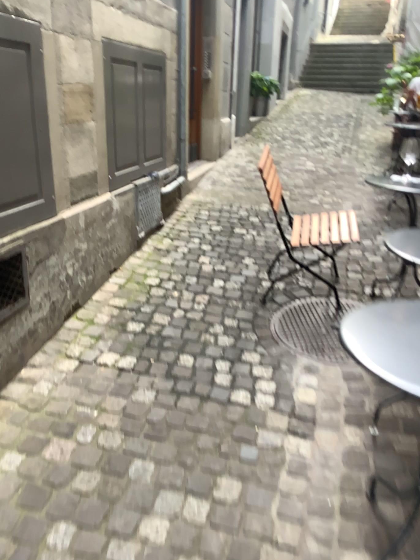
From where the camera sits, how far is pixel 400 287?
326 cm

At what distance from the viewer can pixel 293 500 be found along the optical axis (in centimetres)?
170

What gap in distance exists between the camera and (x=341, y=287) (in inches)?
129

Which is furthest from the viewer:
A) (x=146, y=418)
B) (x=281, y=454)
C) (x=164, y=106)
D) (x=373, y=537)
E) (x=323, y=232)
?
(x=164, y=106)

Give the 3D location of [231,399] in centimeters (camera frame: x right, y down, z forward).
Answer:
(10, 54, 216)

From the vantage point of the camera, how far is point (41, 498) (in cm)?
165

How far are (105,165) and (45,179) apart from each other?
26.4 inches

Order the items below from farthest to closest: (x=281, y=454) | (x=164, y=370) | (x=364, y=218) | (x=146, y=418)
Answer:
(x=364, y=218)
(x=164, y=370)
(x=146, y=418)
(x=281, y=454)

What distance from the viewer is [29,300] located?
2.22 meters

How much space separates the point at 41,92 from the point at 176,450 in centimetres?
164

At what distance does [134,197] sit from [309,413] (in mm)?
1941

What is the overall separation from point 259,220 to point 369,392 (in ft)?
7.45

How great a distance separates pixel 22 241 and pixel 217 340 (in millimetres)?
1110

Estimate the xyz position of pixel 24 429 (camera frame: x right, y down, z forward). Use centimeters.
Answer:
(-74, 60, 192)

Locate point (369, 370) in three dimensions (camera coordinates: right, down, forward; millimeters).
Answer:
(368, 208, 1112)

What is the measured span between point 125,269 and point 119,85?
115cm

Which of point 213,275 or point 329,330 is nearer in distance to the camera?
point 329,330

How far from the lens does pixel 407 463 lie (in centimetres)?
182

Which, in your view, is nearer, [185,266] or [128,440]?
[128,440]

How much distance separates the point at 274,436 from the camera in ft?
6.45

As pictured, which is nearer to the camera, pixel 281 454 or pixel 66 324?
pixel 281 454

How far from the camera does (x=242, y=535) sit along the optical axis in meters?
1.57

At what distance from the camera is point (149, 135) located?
11.6 feet
